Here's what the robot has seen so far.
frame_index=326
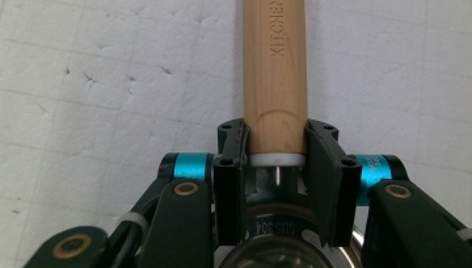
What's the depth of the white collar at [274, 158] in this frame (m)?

0.080 metres

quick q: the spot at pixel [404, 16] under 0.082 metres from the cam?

no

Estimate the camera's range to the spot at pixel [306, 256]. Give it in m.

0.083 metres

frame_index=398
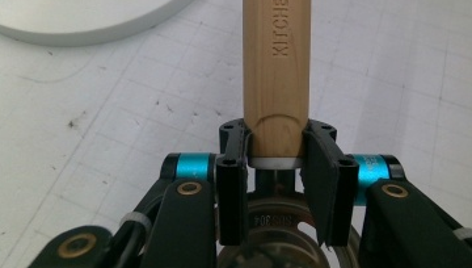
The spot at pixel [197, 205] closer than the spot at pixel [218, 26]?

yes

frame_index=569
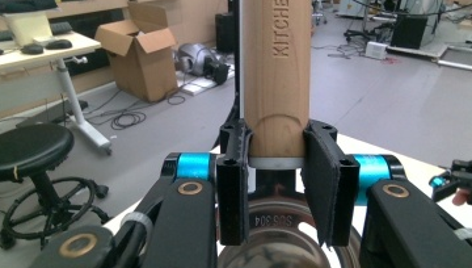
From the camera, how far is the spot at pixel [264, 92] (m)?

0.082 metres

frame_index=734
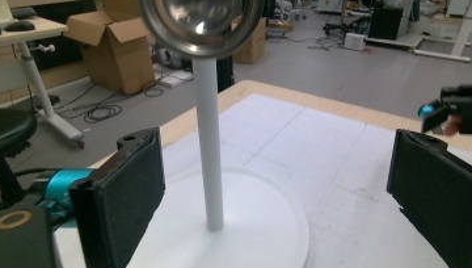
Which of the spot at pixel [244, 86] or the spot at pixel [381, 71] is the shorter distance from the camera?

the spot at pixel [244, 86]

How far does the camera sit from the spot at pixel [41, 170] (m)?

1.238 metres

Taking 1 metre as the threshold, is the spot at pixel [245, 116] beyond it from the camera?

no

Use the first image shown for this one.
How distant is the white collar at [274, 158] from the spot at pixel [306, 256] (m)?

0.031 metres

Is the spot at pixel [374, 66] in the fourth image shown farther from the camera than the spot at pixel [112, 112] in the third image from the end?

yes

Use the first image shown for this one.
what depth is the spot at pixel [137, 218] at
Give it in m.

0.067 metres

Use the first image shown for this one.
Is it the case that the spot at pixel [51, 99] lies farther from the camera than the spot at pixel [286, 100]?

yes

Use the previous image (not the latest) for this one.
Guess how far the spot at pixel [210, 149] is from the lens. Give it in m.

1.711 metres

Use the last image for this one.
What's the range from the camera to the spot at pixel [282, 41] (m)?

3.430 metres

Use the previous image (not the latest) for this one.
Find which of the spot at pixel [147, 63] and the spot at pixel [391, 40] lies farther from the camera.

the spot at pixel [391, 40]

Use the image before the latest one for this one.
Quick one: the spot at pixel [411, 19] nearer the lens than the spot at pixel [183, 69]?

no

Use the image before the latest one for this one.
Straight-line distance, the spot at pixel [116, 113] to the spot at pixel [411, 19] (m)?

3.159 metres

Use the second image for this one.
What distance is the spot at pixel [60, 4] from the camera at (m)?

0.196 metres

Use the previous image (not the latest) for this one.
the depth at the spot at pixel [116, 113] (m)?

2.116 metres

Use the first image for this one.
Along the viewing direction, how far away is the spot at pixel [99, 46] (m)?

0.115 metres

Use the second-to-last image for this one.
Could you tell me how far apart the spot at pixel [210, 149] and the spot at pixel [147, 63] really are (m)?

0.870 metres

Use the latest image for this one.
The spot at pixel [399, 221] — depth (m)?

0.332 metres

